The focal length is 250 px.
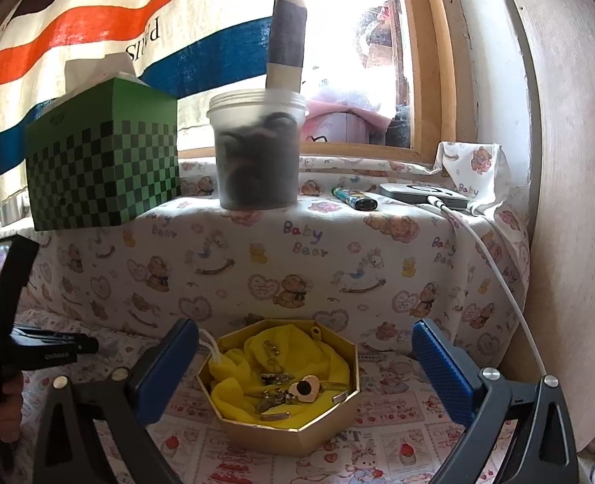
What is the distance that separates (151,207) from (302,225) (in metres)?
0.164

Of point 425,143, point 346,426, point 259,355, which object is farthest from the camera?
point 425,143

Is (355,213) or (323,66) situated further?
(323,66)

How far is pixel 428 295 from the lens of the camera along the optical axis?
22.1cm

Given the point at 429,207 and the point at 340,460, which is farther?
the point at 429,207

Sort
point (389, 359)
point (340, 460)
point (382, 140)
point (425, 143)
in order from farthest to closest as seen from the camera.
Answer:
point (382, 140)
point (425, 143)
point (389, 359)
point (340, 460)

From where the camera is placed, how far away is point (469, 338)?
24.1 centimetres

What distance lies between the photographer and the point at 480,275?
209mm

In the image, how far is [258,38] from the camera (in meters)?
0.184

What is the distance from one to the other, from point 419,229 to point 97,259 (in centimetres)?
32.9

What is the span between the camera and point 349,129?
0.364m

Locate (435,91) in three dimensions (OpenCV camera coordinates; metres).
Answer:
(0.211, -0.236, 0.296)

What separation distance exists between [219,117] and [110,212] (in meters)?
0.128

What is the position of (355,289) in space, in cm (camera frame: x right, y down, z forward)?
(5.1, 4.1, 21.4)

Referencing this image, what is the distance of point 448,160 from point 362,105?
0.164m

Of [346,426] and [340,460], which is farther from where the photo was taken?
[346,426]

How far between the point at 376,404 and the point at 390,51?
1.663 ft

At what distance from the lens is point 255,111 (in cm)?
18.6

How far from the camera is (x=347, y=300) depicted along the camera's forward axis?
8.73 inches

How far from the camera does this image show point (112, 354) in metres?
0.205

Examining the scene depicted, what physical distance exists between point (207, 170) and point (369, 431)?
1.067ft

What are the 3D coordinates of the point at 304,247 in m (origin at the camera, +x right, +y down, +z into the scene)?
(0.005, 0.004, 0.202)

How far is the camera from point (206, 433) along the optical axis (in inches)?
5.62
